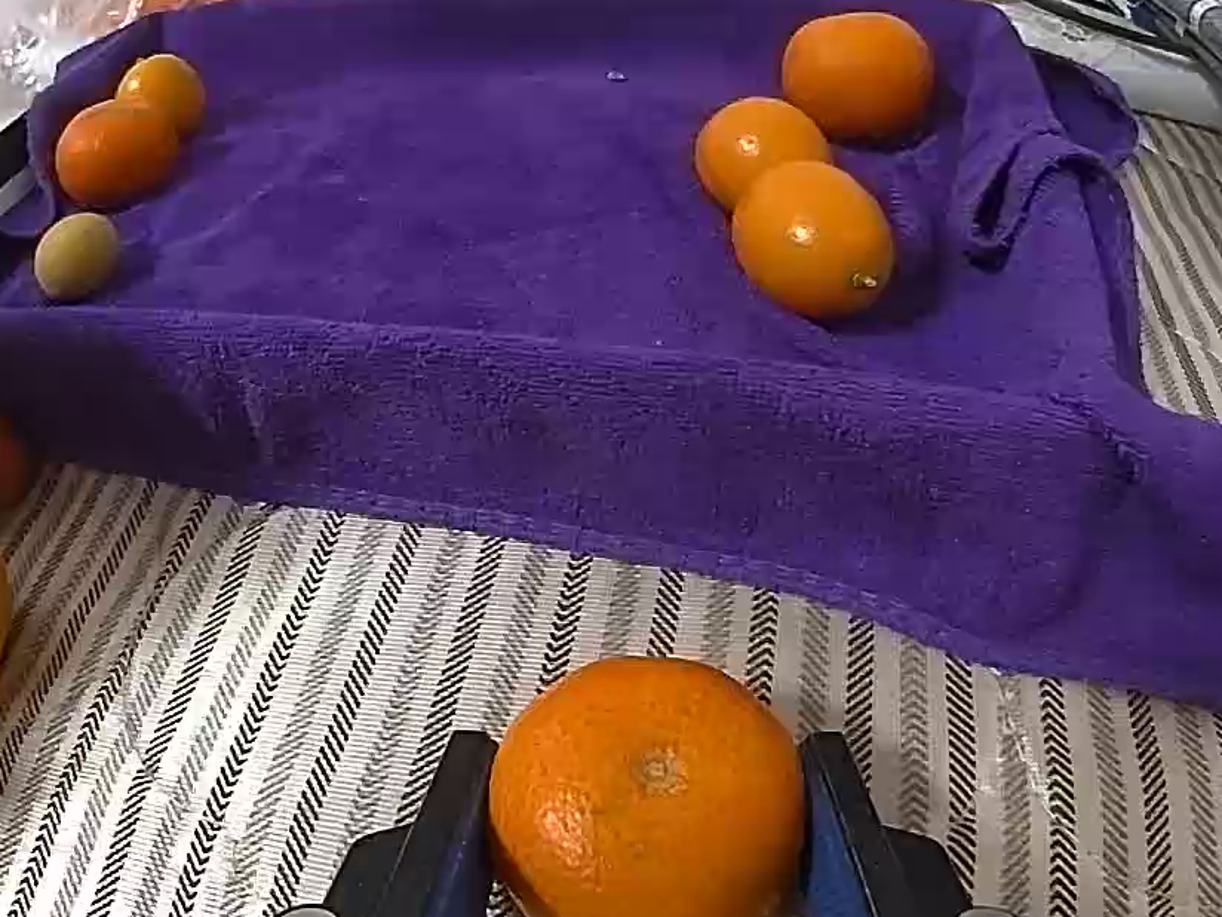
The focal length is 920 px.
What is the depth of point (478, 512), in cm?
15.6
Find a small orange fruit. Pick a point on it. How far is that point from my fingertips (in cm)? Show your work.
Where the fingertips would meet: at (654, 776), depth ≈ 12.9 cm
Small orange fruit: at (641, 790), depth ≈ 9.9 cm
Forward = object depth - fingertip depth = 9.9 - 12.9 = -3.0 cm
Right of the fingertips ≈ -0.2 cm
Down from the fingertips ≈ -0.7 cm
Total distance = √(forward² + right² + down²) = √((-3.0)² + (-0.2)² + (-0.7)²) = 3.1 cm
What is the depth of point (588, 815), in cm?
9.8
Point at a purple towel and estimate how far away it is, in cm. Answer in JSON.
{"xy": [435, 267], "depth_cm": 20.4}
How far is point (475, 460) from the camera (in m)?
0.148
